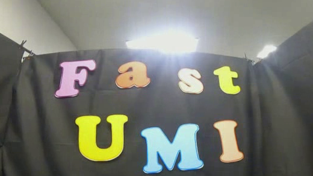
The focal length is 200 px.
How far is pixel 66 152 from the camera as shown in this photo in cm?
104.4

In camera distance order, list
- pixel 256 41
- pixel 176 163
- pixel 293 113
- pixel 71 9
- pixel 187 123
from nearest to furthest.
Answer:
pixel 293 113, pixel 176 163, pixel 187 123, pixel 71 9, pixel 256 41

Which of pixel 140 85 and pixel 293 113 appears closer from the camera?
pixel 293 113

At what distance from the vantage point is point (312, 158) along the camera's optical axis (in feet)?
2.09

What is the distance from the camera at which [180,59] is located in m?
1.46

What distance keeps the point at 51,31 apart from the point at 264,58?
2382mm

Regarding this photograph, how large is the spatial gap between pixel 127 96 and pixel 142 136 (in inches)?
13.00

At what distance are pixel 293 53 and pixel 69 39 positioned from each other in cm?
287.5

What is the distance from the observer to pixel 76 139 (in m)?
1.11

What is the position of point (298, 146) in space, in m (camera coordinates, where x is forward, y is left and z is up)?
(0.747, -0.697, -0.275)

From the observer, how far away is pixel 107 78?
1.37 metres

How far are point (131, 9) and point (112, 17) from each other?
11.47 inches

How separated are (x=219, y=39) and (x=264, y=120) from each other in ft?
6.90

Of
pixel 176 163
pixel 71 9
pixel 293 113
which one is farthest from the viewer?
pixel 71 9

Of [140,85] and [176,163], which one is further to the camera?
[140,85]

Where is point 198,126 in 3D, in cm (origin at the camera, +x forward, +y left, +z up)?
(114.6, -25.2, -25.8)

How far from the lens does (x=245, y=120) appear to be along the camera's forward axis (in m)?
1.13

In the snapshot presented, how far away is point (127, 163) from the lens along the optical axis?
1050 mm

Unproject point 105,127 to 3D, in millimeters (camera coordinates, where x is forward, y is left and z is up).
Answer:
(1175, 314, -262)

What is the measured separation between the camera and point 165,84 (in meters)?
1.33

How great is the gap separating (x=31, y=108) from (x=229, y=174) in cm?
135.3

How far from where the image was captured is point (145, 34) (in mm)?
2858

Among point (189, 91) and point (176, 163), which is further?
point (189, 91)
